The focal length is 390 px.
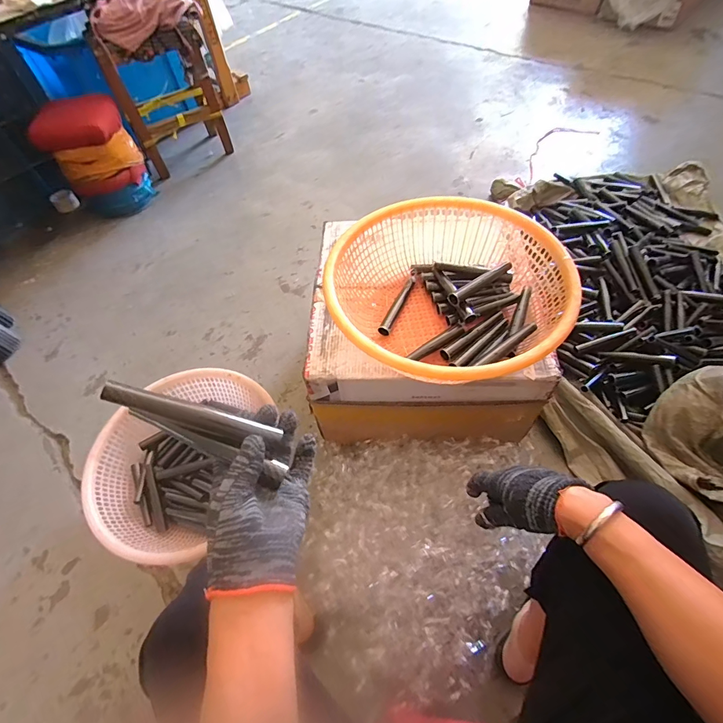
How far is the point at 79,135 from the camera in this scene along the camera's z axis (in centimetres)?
123.4

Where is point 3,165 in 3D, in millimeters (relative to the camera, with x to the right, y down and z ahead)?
(-1210, -660, 1321)

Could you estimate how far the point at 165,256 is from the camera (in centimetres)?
133.0

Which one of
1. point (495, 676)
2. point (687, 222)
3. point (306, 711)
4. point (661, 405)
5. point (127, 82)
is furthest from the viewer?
point (127, 82)

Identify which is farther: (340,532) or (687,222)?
(687,222)

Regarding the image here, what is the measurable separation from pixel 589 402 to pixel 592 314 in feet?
0.897

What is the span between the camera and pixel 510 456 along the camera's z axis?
0.806 m

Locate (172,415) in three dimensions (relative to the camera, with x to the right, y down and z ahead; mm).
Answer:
(-159, 46, 330)

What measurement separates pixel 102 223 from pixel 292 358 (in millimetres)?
966

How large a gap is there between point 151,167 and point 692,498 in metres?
1.882

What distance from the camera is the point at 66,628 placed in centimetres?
76.0

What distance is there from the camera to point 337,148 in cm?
162.2

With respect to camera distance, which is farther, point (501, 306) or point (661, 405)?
point (661, 405)

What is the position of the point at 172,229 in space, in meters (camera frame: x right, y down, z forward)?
(-0.672, -0.470, 1.388)

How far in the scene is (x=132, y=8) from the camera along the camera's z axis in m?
1.173

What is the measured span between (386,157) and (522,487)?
1413mm

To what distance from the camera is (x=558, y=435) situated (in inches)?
35.01

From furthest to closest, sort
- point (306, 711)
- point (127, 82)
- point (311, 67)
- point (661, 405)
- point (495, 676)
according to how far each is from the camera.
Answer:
1. point (311, 67)
2. point (127, 82)
3. point (661, 405)
4. point (495, 676)
5. point (306, 711)

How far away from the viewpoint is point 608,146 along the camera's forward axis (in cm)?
153.6

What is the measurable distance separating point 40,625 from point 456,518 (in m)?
0.837

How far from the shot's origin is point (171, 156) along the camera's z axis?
1.513m

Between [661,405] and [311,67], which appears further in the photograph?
[311,67]

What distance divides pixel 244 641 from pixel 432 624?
1.643ft
